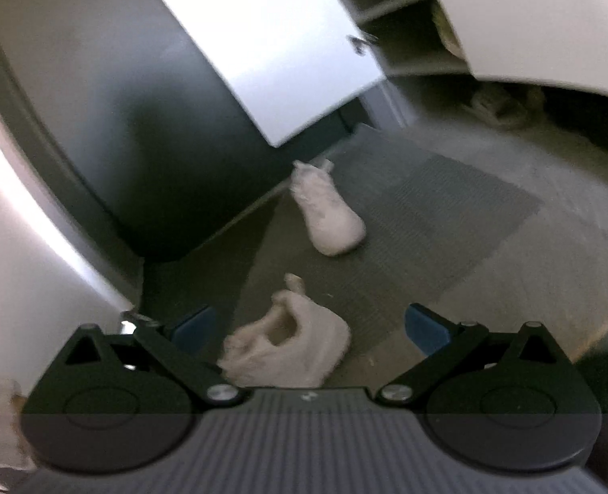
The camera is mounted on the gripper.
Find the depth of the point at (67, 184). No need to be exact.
76 centimeters, roughly.
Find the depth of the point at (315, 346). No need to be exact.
39 centimeters, roughly.
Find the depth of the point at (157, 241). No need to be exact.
101 centimeters, roughly.
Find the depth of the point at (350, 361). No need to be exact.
40 centimeters, roughly.
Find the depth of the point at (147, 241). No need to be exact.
100 centimeters, roughly.
